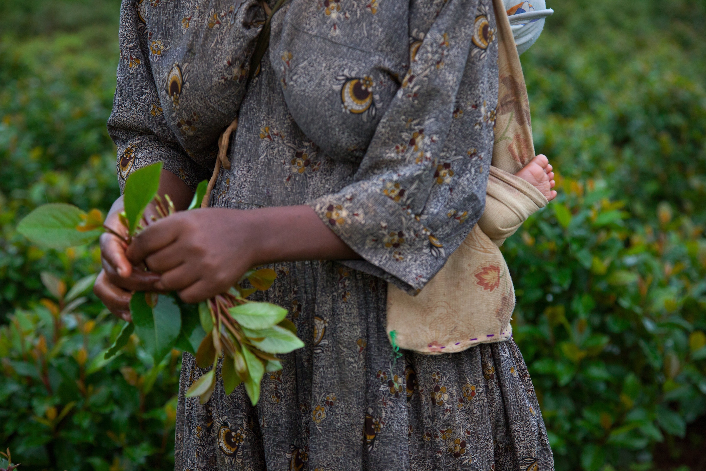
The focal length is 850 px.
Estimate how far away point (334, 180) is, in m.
1.043
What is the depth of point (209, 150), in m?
1.163
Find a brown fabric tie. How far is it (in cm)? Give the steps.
Location: (219, 160)
Opposite edges: (204, 207), (236, 117)
Apparent span = sqrt((236 - 204)^2 + (207 - 117)^2) = 96 px
Actual span ≈ 12.5 cm
Distance = focal length * actual span / apparent span = 850 * 12.5 / 96 = 110.7 cm
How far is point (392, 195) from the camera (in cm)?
95.4
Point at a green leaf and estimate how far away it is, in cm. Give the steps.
Location: (56, 227)
Opposite edges: (18, 225), (102, 232)
Apparent span = sqrt((102 - 18)^2 + (232 - 225)^2) = 84 px
Actual span ≈ 9.2 cm
Distance = focal length * actual span / apparent span = 850 * 9.2 / 84 = 93.1 cm
